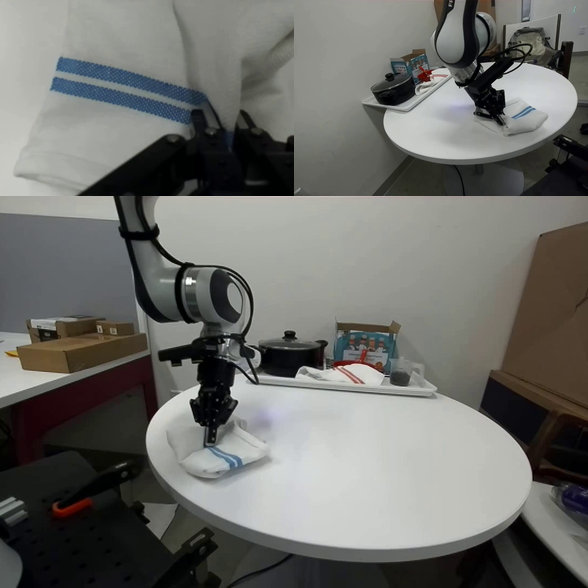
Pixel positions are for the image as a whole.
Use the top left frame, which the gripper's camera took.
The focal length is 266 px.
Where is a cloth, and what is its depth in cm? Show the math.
Location: (131, 28)
Opposite edges: (51, 84), (282, 99)
Size in pixels = sqrt((282 - 51)^2 + (99 - 84)^2) = 231 px
True size: about 15.7 cm
Depth = focal length * true size / size in pixels = 266 * 15.7 / 231 = 18.1 cm
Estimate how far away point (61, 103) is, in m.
0.19
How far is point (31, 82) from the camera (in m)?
0.23
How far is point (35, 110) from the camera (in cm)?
22.6
